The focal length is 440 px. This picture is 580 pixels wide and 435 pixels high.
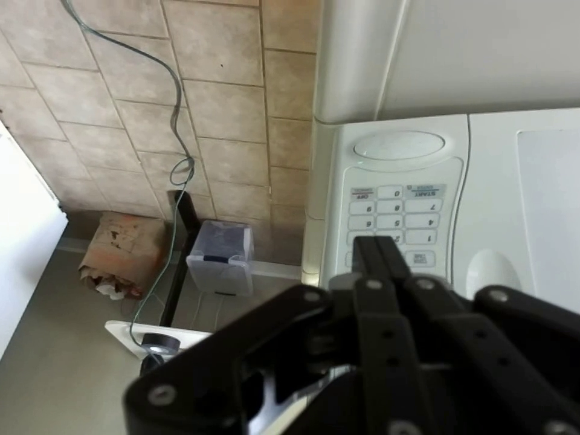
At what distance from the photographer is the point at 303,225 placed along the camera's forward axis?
233.5 centimetres

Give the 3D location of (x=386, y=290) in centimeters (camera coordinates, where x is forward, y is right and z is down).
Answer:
(12.4, 2.7, 2.1)

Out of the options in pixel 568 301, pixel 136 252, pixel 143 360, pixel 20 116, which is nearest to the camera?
pixel 568 301

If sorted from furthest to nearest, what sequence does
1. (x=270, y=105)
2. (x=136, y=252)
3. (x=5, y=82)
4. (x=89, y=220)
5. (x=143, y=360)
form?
(x=89, y=220) > (x=136, y=252) > (x=143, y=360) > (x=5, y=82) > (x=270, y=105)

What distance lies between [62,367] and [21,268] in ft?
1.804

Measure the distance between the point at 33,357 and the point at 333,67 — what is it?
2551 mm

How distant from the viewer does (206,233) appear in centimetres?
240.1

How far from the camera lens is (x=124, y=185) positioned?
7.459 ft

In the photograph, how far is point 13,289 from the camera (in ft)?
7.193

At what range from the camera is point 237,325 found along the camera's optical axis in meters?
0.107

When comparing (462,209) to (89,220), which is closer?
(462,209)

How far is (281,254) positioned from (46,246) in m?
1.287

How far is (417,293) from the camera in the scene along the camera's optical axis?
12.3 cm

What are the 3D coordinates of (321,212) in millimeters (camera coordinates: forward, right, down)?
(481, 34, -6)

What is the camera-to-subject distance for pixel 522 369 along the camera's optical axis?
0.280 ft

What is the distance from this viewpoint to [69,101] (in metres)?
1.796

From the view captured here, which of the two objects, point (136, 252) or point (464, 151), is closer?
point (464, 151)

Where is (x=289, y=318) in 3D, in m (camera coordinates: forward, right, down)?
(0.110, 0.000, 0.025)

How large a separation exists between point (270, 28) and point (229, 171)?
31.58 inches

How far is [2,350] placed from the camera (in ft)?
7.149

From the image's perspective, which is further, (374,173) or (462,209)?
(374,173)

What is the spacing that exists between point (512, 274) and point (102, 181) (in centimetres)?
230.3

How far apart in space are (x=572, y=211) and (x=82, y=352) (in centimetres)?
253.1
